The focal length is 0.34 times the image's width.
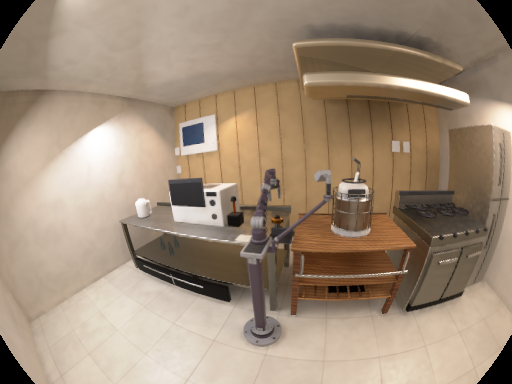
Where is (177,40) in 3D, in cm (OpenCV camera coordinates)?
(-86.0, -165.9, 128.9)

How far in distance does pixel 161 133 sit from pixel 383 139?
4.422m

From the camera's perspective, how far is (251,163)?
10.937ft

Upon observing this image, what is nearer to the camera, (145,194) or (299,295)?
(299,295)

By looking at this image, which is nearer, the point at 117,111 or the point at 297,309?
the point at 297,309

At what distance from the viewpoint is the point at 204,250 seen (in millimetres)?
2413

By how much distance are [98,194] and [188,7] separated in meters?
2.766

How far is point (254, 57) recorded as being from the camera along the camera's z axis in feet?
6.374

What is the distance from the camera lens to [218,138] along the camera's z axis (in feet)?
11.217

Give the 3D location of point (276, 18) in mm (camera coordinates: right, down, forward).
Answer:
(201, -1705, 1126)

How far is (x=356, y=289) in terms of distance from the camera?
1333 mm

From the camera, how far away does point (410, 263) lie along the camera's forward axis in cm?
119.9

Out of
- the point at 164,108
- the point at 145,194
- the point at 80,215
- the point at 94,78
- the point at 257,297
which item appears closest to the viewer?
the point at 257,297

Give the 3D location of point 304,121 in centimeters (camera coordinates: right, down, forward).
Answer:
(85.5, -124.3, 286.4)

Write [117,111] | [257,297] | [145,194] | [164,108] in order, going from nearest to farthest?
[257,297], [117,111], [145,194], [164,108]

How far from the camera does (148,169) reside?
305.1cm

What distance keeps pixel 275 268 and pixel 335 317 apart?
2.866ft

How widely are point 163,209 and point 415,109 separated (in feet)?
16.219

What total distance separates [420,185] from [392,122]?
133.6 centimetres

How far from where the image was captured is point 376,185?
268.4 cm

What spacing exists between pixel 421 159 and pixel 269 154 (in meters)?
3.035

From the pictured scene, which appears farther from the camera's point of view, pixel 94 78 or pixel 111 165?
pixel 111 165

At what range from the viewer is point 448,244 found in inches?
33.05
